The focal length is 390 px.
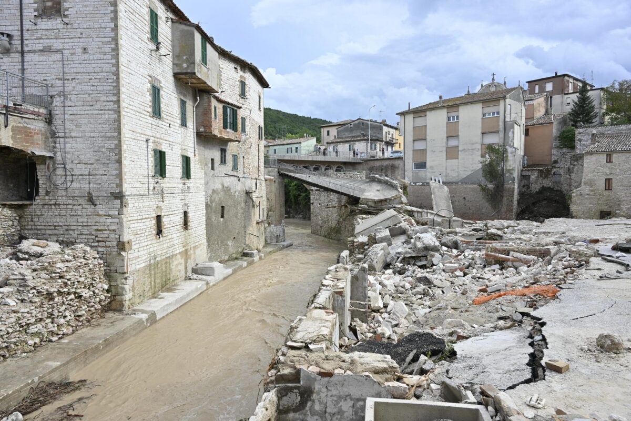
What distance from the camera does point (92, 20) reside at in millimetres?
10680

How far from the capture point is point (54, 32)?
10.8 meters

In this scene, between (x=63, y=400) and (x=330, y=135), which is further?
(x=330, y=135)

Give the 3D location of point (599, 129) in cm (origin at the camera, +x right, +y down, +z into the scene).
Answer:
(2037, -578, 2808)

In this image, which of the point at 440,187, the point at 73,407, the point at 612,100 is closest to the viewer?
the point at 73,407

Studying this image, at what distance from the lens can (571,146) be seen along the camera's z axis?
3175cm

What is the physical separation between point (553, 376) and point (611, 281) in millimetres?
4942

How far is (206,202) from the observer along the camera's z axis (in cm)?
1778

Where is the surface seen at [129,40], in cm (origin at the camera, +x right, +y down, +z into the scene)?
(-539, -490, 1133)

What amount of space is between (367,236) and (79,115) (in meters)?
11.8

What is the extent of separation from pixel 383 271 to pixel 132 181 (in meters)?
8.29

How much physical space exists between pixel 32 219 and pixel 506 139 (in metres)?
29.1

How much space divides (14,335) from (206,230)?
31.7 ft

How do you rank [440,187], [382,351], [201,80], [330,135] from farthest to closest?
[330,135] → [440,187] → [201,80] → [382,351]

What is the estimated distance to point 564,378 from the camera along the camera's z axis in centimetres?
420

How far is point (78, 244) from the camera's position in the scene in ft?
35.2

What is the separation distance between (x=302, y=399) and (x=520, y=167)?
105ft

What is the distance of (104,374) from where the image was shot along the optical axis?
8.71 m

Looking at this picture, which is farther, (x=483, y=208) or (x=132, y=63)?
(x=483, y=208)

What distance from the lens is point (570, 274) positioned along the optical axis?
29.5ft

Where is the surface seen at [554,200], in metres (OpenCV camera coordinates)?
(18.13, -0.78, 29.72)

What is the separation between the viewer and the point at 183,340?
10.7 meters
